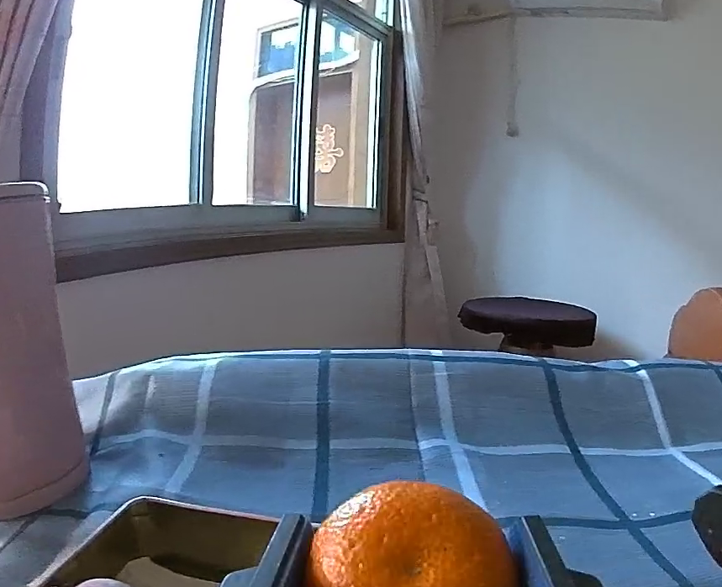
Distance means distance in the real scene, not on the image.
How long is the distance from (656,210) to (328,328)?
1.648 metres

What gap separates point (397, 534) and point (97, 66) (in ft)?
4.661

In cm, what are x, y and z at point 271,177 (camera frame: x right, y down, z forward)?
(-33.1, -43.5, 186.2)

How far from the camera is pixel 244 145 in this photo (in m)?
1.713

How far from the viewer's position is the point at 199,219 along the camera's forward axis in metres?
1.497

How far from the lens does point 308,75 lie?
1.877 m

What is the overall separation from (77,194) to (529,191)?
2.081m

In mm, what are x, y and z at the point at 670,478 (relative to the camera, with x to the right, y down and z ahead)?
(245, 138, 336)

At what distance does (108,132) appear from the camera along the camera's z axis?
1.214 meters

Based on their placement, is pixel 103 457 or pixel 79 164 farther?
pixel 79 164

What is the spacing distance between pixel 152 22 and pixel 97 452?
1344 mm

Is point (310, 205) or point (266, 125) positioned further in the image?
point (310, 205)

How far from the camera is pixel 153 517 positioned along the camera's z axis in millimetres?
239

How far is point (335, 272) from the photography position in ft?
6.819

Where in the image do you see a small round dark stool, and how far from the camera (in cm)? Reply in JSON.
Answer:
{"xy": [526, 318], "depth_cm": 206.2}

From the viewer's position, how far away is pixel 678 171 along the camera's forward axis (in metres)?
2.115

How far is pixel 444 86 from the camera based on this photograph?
2.672m

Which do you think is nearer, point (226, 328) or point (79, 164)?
point (79, 164)
